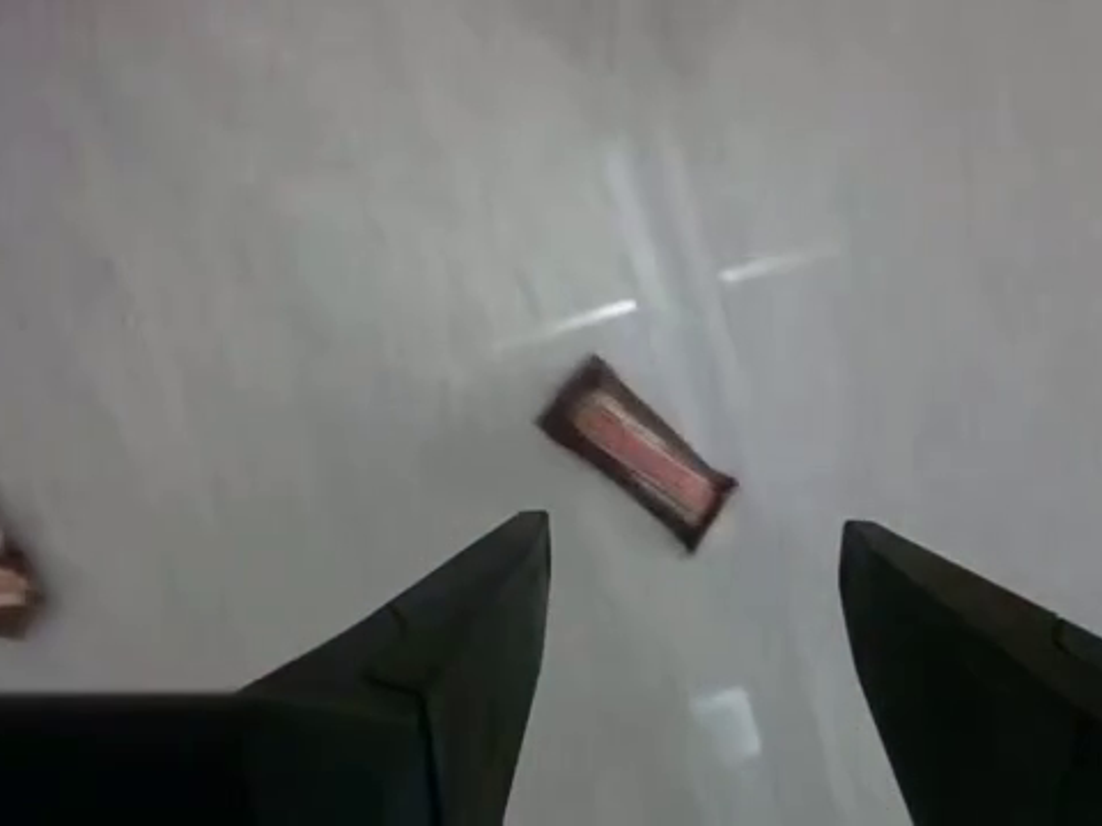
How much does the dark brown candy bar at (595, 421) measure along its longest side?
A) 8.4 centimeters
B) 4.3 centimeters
A) 8.4 centimeters
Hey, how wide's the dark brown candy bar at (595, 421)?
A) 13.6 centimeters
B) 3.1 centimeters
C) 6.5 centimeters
B) 3.1 centimeters
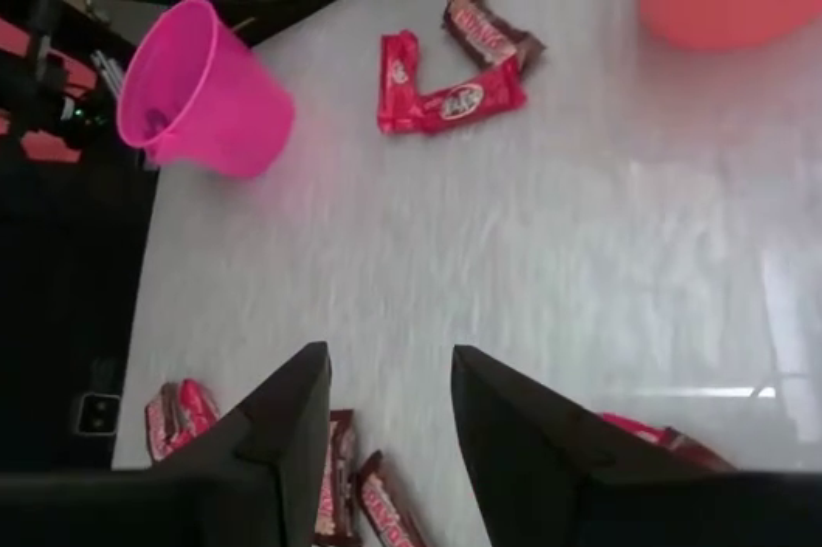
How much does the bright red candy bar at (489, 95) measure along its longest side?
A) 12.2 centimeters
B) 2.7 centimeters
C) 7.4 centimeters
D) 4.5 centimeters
C) 7.4 centimeters
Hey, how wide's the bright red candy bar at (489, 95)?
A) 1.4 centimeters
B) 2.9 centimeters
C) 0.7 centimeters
B) 2.9 centimeters
